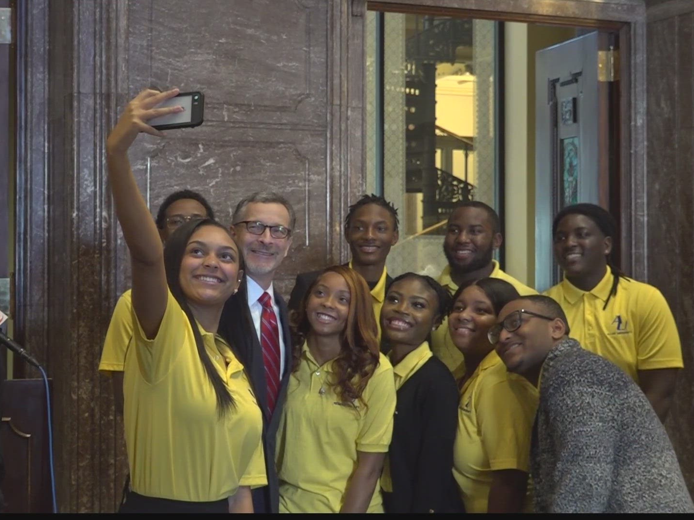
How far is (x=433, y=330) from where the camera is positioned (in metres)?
3.58

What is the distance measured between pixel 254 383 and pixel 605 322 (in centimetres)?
172

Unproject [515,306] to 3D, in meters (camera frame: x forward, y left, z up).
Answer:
(2.90, -0.46, -0.13)

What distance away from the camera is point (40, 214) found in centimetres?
416

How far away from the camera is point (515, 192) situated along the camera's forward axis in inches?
327

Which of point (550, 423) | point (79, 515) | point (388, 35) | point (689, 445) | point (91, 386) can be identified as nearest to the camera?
point (79, 515)

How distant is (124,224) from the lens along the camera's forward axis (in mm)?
1998

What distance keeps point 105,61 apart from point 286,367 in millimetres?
1762

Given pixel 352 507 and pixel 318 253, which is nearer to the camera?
pixel 352 507

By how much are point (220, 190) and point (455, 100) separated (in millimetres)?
4521

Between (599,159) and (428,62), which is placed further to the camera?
(428,62)

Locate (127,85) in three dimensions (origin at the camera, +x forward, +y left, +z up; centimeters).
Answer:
(409, 86, 68)

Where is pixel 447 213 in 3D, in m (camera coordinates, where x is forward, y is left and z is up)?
(8.39, -0.80, 0.37)

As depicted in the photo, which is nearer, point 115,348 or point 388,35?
point 115,348

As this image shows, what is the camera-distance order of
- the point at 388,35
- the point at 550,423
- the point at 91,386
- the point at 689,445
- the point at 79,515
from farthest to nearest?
the point at 388,35 > the point at 689,445 > the point at 91,386 > the point at 550,423 > the point at 79,515

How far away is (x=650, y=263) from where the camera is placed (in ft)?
16.9

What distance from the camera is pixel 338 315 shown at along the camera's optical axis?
2.89 metres

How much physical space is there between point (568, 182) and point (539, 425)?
3.38m

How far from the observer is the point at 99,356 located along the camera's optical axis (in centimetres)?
402

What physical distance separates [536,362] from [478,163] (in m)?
5.69

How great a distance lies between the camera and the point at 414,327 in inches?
122

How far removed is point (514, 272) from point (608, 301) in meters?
4.42

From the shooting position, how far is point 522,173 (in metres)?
8.32
